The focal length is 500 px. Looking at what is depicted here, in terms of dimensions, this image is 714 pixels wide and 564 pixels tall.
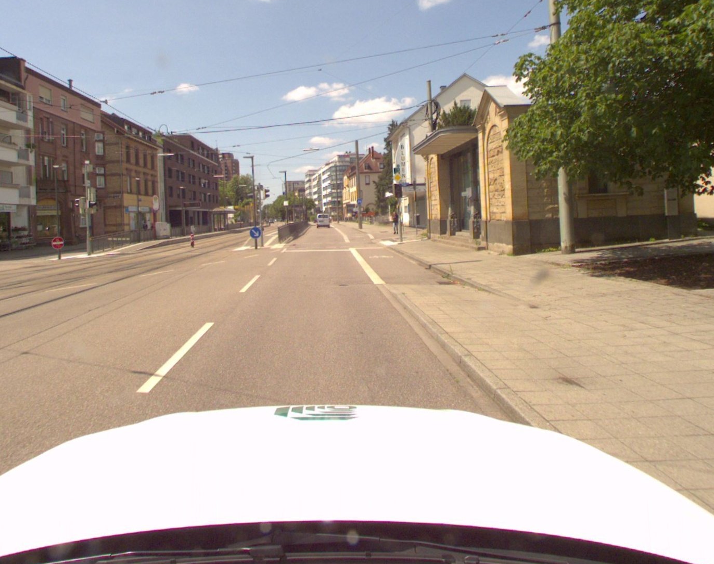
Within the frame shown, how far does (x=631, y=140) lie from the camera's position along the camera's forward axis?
8.74 meters

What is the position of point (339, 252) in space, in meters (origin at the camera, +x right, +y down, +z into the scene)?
(-0.91, -1.40, 23.02)

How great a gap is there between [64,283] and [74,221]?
36.7 m

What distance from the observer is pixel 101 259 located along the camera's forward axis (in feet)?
79.5

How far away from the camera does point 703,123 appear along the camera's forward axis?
388 inches

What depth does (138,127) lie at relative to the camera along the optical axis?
61060 millimetres

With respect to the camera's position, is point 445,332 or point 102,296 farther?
point 102,296

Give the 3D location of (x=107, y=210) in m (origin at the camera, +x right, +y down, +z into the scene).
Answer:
(-29.71, -8.29, 56.54)

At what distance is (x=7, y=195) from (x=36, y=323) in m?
31.3

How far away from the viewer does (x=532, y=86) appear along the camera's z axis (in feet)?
32.4

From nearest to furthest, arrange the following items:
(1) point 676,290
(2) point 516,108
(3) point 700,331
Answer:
(3) point 700,331 < (1) point 676,290 < (2) point 516,108

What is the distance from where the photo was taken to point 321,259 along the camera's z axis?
18.8 m

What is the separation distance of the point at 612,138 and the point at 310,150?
4520 cm

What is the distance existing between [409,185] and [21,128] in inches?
1156

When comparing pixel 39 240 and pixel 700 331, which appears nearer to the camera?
pixel 700 331

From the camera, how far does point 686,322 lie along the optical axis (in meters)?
6.61

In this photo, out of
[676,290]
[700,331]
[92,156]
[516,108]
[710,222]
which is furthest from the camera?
[92,156]

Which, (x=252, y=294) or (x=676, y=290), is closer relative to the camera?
(x=676, y=290)

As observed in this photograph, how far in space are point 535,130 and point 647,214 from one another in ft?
24.8

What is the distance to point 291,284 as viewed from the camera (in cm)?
1162

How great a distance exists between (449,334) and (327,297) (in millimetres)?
3770

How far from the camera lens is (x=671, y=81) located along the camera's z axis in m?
9.33

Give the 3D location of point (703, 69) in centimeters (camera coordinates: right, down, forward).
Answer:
(525, -324, 792)
